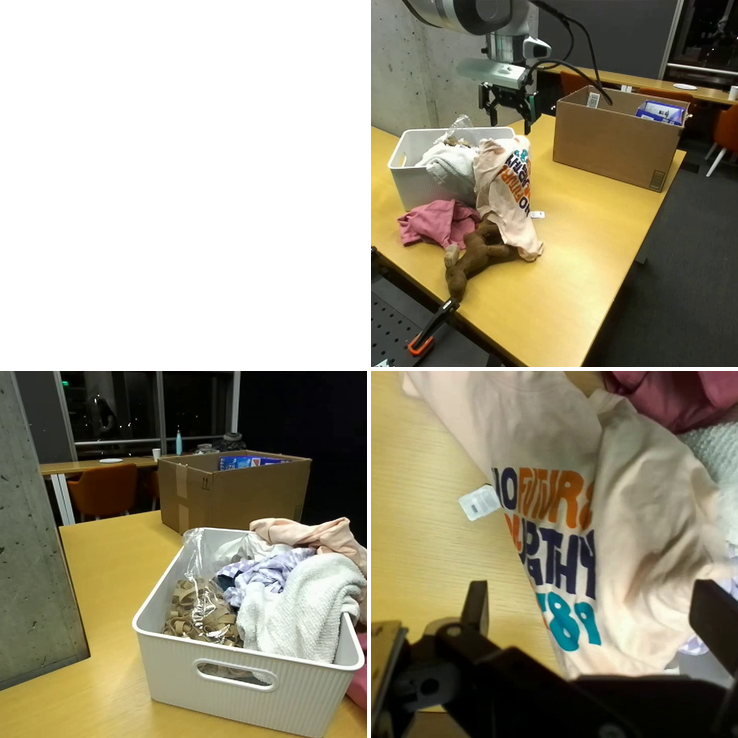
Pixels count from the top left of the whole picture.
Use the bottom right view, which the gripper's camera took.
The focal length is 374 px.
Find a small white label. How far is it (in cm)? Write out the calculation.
Pixel: (479, 502)
Endpoints: (474, 490), (486, 515)
Apparent size = sqrt((486 - 474)^2 + (515 - 490)^2) = 28 px
Real size ≈ 3.2 cm
Distance from the camera = focal length * real size / apparent size = 374 * 3.2 / 28 = 42.7 cm
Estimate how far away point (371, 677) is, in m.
0.091
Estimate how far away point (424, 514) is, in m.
0.445
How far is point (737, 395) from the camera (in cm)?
35.6
